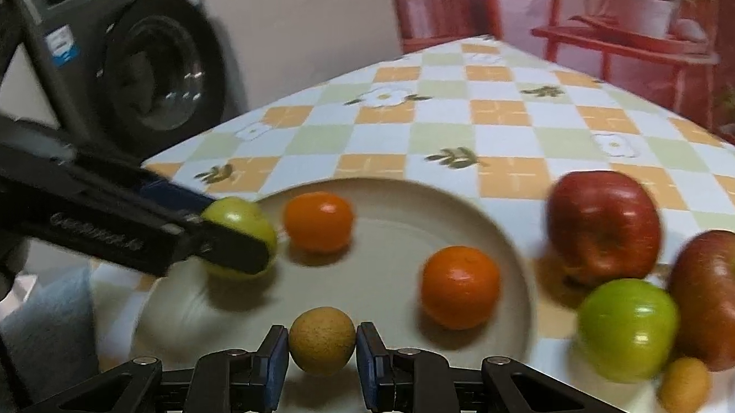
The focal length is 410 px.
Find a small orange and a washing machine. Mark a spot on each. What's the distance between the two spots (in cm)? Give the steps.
Small orange: pixel (458, 280), depth ~ 17.0 cm
Washing machine: pixel (121, 42), depth ~ 83.0 cm
Difference across the image ~ 73.3 cm
Depth difference = 83.0 - 17.0 = 66.0 cm
Distance = sqrt(difference across the image**2 + depth difference**2) = sqrt(73.3**2 + 66.0**2) = 98.6 cm
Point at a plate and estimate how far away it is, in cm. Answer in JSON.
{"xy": [195, 315], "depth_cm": 22.6}
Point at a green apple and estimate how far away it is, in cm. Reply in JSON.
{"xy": [627, 320], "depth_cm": 13.0}
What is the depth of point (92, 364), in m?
0.228
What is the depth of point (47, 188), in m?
0.116
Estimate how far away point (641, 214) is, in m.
0.150
